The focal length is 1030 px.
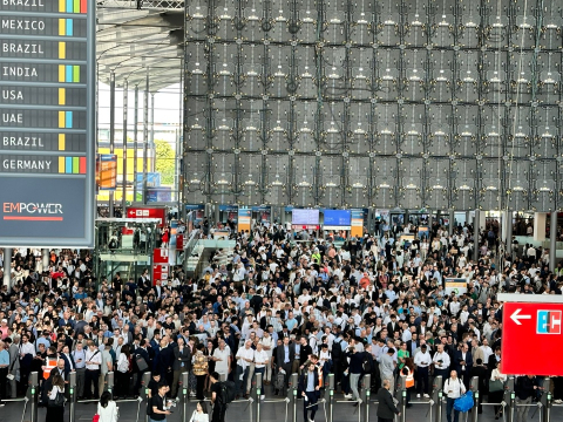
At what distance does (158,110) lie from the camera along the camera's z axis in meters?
68.0

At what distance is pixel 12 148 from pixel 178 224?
115ft

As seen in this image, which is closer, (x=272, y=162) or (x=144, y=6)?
(x=272, y=162)

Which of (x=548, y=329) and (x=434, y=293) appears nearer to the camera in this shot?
(x=548, y=329)

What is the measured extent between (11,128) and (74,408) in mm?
5587

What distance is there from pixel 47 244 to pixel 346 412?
701 centimetres

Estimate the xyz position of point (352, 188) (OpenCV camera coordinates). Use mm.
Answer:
(1339, -431, 19459)

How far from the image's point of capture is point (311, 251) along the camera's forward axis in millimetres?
39411

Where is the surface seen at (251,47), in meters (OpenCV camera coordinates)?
(-0.55, -3.03, 19.17)

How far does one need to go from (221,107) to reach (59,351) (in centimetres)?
544

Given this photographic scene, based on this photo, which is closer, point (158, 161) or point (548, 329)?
point (548, 329)

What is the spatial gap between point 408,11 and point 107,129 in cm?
5368

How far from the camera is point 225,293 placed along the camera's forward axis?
27.5 meters

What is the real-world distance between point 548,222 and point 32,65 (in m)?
42.5

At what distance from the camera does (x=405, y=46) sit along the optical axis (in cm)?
1928

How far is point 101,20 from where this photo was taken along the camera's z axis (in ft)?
128

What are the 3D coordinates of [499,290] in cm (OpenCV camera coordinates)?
(637, 232, 3008)

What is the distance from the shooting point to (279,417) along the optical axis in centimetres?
1953

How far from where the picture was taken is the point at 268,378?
21.6 metres

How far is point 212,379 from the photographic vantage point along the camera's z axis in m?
17.4

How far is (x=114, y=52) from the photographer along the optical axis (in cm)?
5047

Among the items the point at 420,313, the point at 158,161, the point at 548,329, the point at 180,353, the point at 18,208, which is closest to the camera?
the point at 548,329

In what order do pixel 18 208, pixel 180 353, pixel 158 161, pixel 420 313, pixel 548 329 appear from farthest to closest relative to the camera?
pixel 158 161, pixel 420 313, pixel 180 353, pixel 18 208, pixel 548 329
